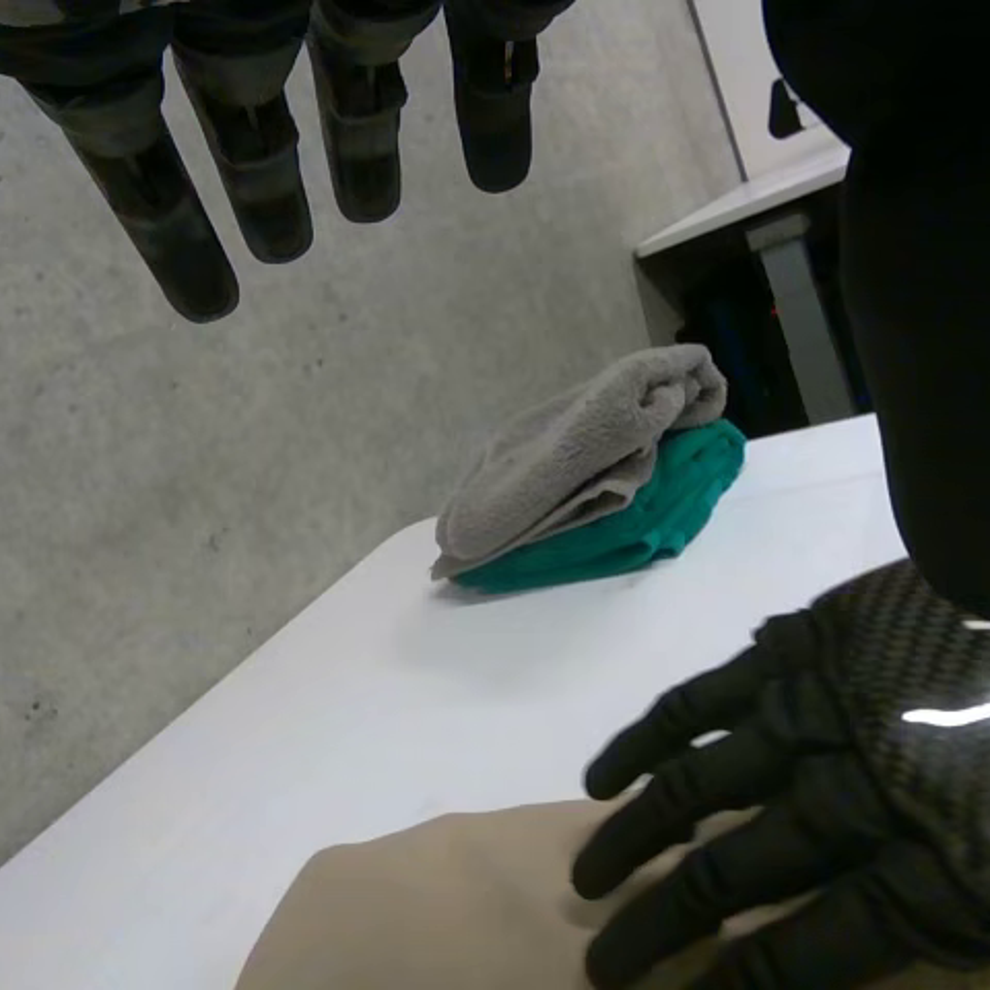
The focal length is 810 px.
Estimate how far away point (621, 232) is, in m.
1.66
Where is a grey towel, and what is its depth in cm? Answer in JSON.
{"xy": [572, 458], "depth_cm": 52.9}
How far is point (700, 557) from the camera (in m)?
0.55
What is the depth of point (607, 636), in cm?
49.9
